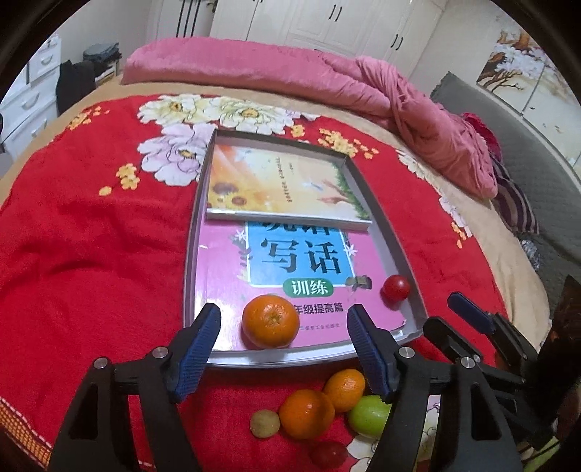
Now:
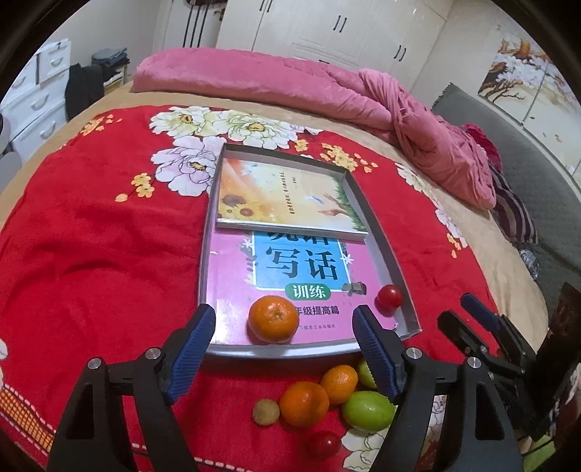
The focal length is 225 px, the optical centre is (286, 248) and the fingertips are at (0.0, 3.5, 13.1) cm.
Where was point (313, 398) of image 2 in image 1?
[317, 407]
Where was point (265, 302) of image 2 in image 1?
[260, 303]
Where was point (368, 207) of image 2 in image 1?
[370, 194]
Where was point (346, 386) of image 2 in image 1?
[353, 392]
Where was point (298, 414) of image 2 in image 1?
[300, 425]
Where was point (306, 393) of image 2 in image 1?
[309, 402]
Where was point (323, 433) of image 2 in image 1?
[328, 443]
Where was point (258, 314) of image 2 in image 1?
[253, 317]
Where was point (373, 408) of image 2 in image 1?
[381, 414]
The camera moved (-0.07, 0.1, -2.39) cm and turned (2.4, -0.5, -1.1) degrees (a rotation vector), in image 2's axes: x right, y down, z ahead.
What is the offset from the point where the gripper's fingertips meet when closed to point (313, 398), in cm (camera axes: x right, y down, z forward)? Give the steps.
In image 1: (317, 407)
Lens distortion: too large to triangulate
Depth ≈ 14.6 cm
Right of the camera ≈ 2.1 cm
Down from the camera ≈ 11.7 cm
Offset = (right, down, depth) - fingertips = (2.1, 11.7, 14.6) - (0.0, 3.5, 13.1) = (2.1, 8.2, 1.5) cm
Between the fingers? no
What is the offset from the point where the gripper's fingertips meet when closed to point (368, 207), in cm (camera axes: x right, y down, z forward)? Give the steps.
In image 1: (370, 194)
Lens distortion: small
Without the rotation = (370, 194) rotated by (-2.4, 0.5, 1.1) degrees = (372, 205)
Shift in x = 372 - 368 = 4 px, too small to triangulate
Depth ≈ 32.7 cm
Right of the camera ≈ 12.7 cm
Down from the camera ≈ -6.4 cm
Offset = (right, down, depth) - fingertips = (12.7, -6.4, 32.7) - (0.0, 3.5, 13.1) = (12.7, -9.9, 19.6) cm
Between the fingers? no
